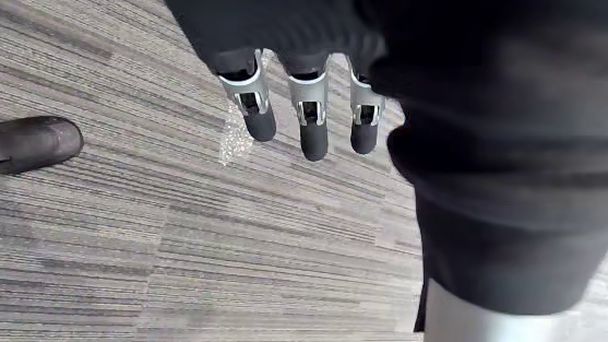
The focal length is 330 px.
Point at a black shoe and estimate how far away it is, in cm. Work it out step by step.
Pixel: (32, 143)
Edge pixels: (32, 117), (39, 168)
Size in the image = √((39 − 32)² + (168 − 117)²) = 51 px
Physical size ≈ 6.7 cm
Depth = focal length × physical size / size in the image = 330 × 6.7 / 51 = 43.4 cm
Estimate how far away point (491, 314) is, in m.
0.070
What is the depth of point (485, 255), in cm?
6.4
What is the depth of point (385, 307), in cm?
87.3
